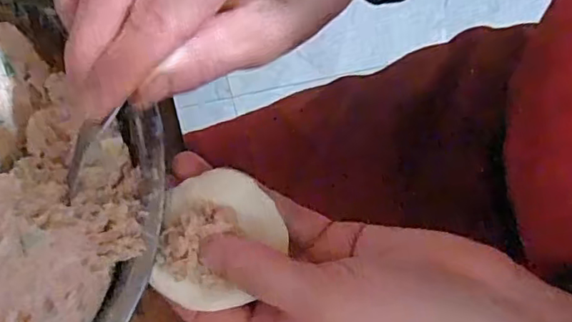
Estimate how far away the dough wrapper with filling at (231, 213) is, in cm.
24.0
